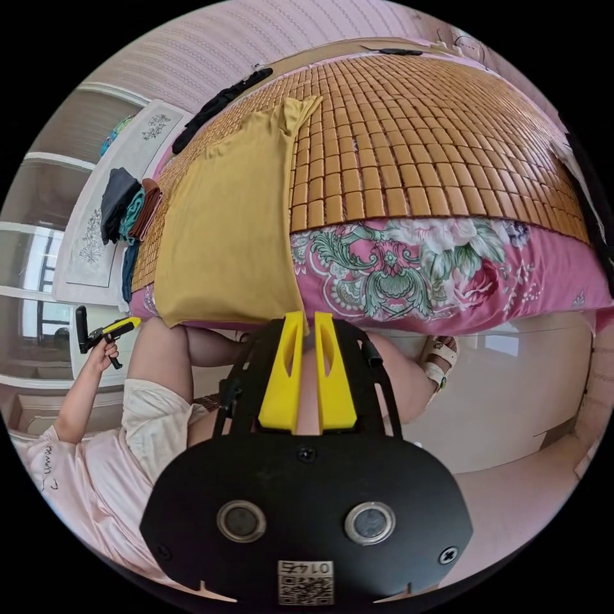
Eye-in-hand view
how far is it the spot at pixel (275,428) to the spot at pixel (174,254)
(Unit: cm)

roughly 48.5 centimetres

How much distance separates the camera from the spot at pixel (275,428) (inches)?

roughly 2.2 inches

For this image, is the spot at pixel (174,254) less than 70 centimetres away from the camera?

yes

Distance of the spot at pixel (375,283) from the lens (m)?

roughly 0.187 metres

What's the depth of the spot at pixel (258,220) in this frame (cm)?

roughly 24.7 centimetres

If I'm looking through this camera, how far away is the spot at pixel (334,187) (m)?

roughly 0.195 metres

